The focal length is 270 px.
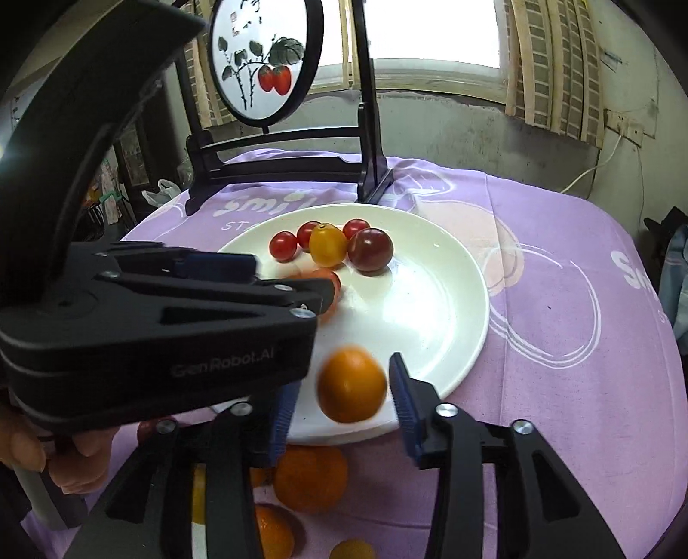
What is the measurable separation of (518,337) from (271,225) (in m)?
0.270

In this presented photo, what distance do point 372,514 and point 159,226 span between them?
1.725ft

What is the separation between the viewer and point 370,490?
12.4cm

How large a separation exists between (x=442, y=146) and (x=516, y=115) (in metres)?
0.315

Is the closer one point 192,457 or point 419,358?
point 192,457

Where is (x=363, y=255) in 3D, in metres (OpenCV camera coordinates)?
(0.015, -0.032, 0.229)

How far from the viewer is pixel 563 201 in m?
0.302

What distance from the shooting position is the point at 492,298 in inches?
7.88

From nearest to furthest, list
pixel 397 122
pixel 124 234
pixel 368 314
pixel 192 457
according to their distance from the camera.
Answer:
pixel 192 457 < pixel 368 314 < pixel 397 122 < pixel 124 234

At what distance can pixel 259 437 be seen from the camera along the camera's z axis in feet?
0.216

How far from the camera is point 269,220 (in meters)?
0.287

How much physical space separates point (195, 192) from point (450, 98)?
0.815 meters

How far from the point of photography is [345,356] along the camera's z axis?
10.4 cm

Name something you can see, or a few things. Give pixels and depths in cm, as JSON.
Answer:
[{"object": "purple cloth", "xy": [559, 323], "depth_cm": 17.4}]

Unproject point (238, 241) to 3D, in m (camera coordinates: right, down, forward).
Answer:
(-0.116, -0.056, 0.269)

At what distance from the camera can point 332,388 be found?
0.324ft

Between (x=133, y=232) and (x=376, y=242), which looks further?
(x=133, y=232)

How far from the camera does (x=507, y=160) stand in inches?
28.19
